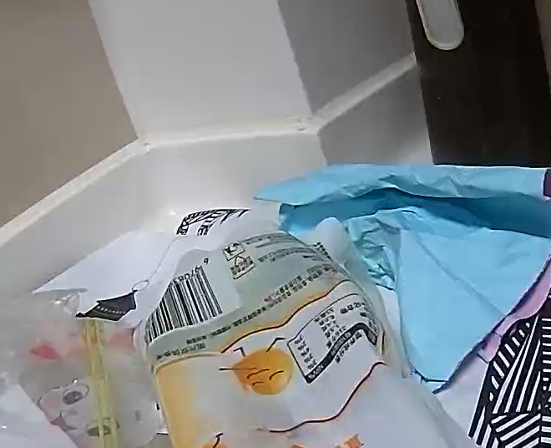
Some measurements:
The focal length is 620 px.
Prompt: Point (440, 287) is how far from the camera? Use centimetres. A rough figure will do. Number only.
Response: 19

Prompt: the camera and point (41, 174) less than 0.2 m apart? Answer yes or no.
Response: No

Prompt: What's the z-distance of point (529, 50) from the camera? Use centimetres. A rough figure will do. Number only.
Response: 30

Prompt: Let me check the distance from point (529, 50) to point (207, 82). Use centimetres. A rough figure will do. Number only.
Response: 18

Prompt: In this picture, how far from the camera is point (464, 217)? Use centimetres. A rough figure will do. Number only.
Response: 21

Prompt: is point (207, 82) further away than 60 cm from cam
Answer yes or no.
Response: No

